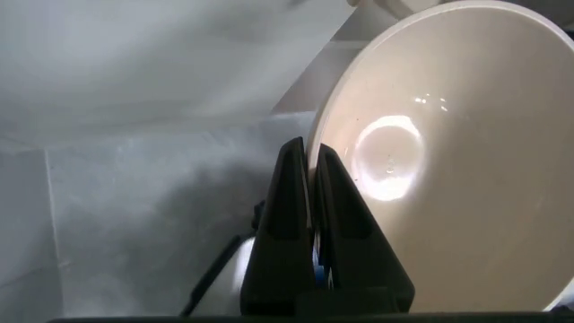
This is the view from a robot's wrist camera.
The camera depth at the point at (262,171) is 0.740 metres.
The camera depth at the point at (232,193) is 0.711 metres.
The camera depth at the point at (110,266) is 0.614 metres.
The camera depth at the point at (133,266) is 0.628 metres.
